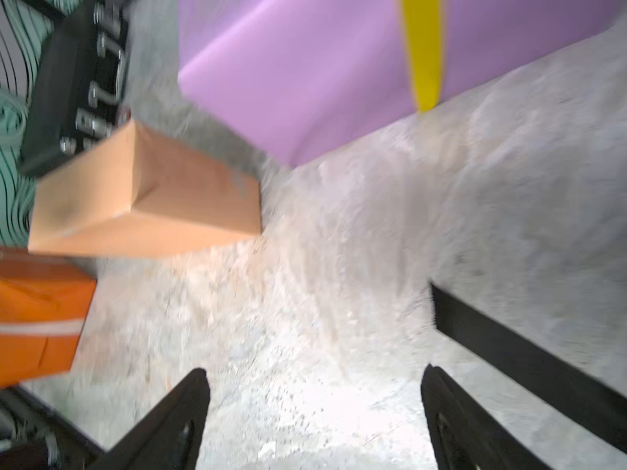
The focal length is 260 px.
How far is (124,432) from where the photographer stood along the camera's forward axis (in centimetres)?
31.5

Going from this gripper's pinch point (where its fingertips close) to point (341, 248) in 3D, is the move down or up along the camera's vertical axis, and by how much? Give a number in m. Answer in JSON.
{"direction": "up", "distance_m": 0.039}

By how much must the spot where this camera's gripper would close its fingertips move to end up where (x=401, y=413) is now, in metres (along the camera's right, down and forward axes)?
(0.063, 0.069, 0.095)

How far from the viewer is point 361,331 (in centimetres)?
21.2

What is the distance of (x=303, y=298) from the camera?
0.785 feet

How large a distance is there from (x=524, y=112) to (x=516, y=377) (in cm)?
16.6

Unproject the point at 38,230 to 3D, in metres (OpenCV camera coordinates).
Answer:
(-0.238, -0.003, 0.224)

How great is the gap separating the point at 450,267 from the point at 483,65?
0.435ft

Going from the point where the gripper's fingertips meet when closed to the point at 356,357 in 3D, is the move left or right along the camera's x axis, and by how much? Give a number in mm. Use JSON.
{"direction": "right", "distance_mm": 35}

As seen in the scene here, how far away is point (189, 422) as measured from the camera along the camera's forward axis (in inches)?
3.34

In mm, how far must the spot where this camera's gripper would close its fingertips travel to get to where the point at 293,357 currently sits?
148

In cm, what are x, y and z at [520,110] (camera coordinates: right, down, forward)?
(14.7, -8.3, 18.9)

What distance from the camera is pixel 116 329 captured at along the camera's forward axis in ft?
1.161

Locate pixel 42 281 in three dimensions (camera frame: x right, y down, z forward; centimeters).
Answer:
(-37.5, 6.0, 35.9)

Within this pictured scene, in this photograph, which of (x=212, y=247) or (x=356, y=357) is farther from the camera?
(x=212, y=247)

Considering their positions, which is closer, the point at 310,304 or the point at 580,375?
the point at 580,375

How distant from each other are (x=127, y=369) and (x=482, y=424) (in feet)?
1.304

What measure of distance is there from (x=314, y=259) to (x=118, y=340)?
0.304 meters

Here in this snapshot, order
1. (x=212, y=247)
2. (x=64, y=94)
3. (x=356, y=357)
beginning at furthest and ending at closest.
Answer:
(x=64, y=94), (x=212, y=247), (x=356, y=357)

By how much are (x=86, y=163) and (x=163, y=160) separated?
6.8 cm

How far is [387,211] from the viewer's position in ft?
0.716

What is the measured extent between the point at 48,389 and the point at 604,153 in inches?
27.52

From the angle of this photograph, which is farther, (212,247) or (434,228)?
(212,247)

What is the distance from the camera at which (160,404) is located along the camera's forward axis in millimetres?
76

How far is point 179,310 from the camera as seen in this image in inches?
12.04

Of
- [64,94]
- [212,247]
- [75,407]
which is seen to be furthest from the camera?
[64,94]

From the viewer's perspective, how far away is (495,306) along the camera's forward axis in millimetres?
177
